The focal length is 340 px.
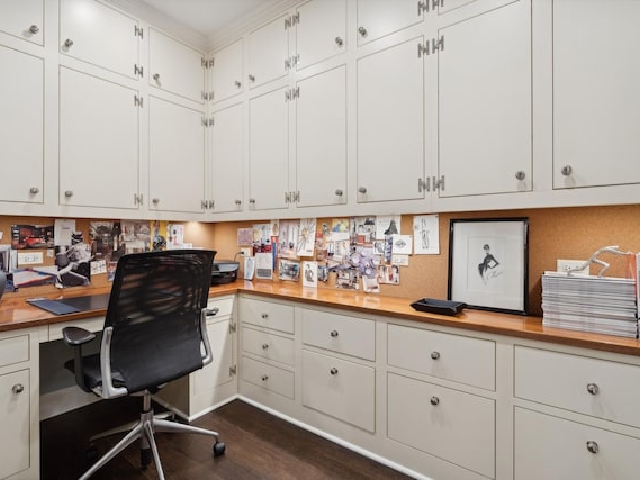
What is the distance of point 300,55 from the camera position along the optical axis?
2.36m

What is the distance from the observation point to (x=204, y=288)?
1.89 meters

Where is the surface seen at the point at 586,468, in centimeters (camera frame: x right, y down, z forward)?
(101, 87, 127)

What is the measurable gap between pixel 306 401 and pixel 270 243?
127 centimetres

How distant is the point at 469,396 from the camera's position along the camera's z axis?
1.54m

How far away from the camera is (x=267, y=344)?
236 centimetres

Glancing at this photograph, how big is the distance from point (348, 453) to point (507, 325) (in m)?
1.15

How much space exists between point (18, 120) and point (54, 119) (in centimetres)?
18

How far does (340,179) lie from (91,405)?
2.40 meters

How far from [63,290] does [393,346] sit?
2253mm

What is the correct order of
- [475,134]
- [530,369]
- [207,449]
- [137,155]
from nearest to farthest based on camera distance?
[530,369], [475,134], [207,449], [137,155]

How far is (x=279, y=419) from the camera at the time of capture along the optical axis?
2.27m

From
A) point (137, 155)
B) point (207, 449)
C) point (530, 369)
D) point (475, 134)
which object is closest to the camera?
point (530, 369)

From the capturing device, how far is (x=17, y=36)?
6.40 ft

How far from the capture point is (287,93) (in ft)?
8.03

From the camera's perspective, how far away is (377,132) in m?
2.01

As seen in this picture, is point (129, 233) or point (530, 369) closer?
point (530, 369)

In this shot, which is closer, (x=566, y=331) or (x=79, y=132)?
(x=566, y=331)

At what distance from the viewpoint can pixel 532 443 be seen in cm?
138

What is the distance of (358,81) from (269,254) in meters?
1.50

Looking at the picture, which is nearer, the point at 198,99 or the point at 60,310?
the point at 60,310

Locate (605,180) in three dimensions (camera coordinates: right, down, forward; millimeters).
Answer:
(1167, -243, 1369)

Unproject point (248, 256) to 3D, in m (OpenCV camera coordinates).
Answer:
(-0.63, 0.15, 3.03)
